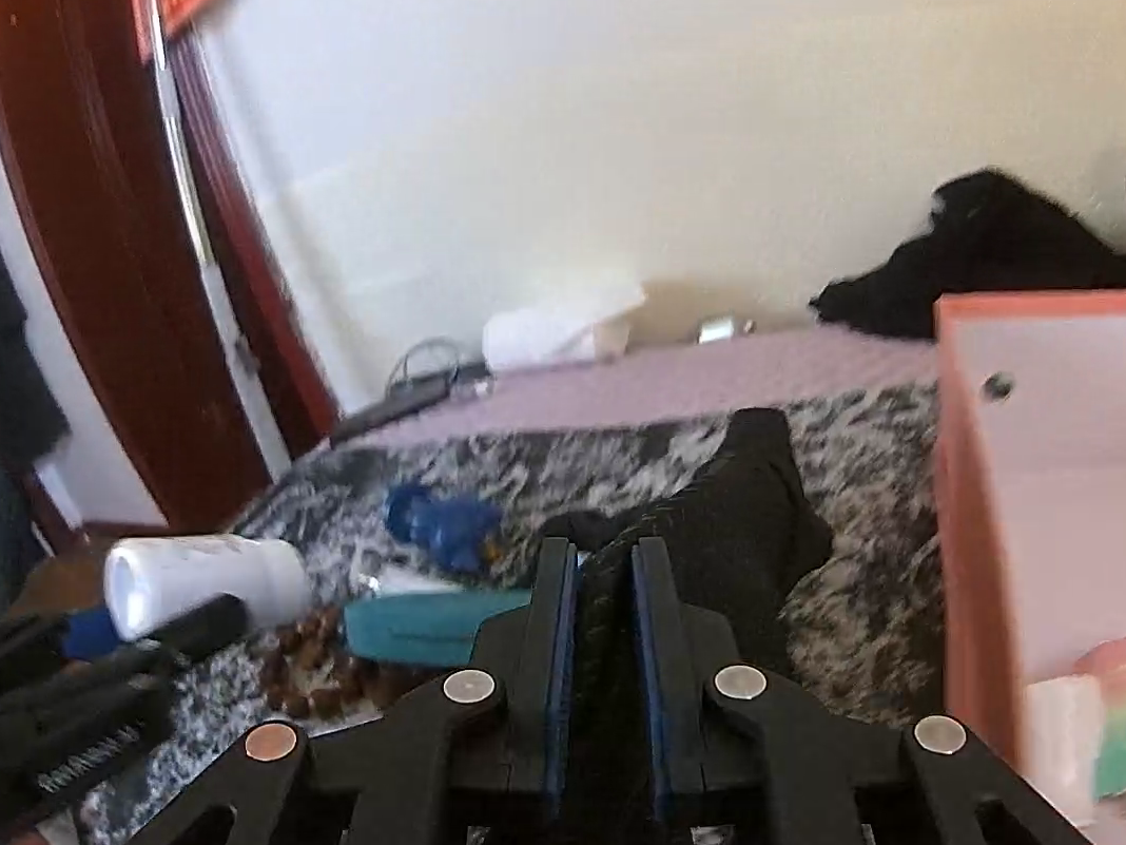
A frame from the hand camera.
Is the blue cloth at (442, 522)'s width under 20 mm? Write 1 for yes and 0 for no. 0
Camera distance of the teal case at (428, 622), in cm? The camera is 33.6 cm from the teal case at (428, 622).
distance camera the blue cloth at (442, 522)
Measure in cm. That's 46.4 cm.
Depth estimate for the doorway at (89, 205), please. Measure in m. Roughly 1.316 m.
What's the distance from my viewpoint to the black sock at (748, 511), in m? About 0.163 m.
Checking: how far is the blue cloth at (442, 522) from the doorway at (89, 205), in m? approx 1.667 m
